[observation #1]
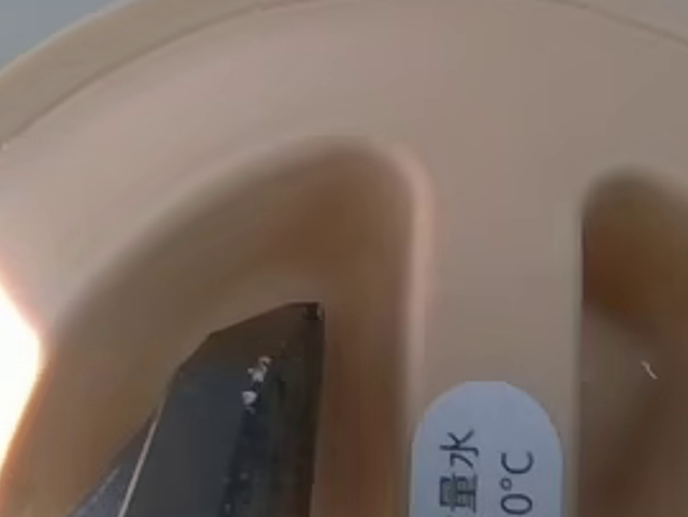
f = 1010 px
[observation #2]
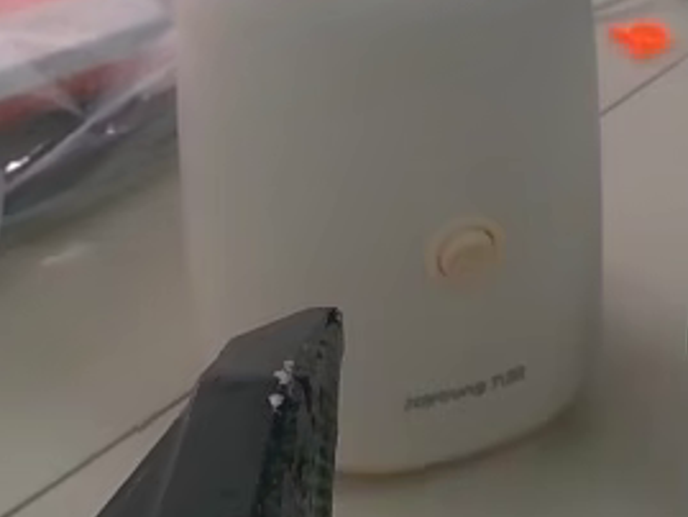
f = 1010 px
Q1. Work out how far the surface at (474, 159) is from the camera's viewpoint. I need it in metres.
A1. 0.259 m or so.

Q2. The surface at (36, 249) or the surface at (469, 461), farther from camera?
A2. It would be the surface at (36, 249).

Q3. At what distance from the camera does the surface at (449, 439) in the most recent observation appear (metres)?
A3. Roughly 0.298 m.

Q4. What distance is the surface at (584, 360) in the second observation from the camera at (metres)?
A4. 0.316 m, roughly.

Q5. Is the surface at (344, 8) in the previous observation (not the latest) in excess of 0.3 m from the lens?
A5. nope

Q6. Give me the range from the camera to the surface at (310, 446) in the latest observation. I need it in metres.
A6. Looks like 0.084 m.

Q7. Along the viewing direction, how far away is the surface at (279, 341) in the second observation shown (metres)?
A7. 0.089 m from the camera.

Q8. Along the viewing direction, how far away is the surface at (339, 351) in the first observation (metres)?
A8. 0.106 m from the camera.

